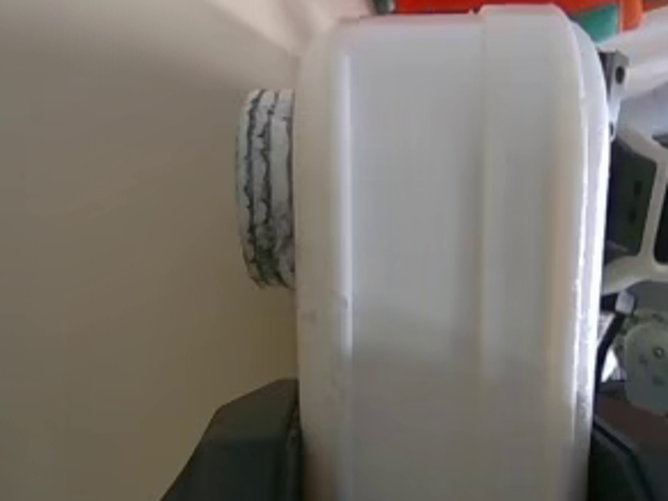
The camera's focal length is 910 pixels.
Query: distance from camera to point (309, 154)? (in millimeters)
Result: 75
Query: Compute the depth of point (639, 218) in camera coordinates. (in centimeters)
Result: 33
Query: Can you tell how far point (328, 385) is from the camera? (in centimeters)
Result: 7
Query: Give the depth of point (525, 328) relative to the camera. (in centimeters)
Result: 7
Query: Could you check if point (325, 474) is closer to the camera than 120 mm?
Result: Yes
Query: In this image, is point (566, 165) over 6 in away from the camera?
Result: No
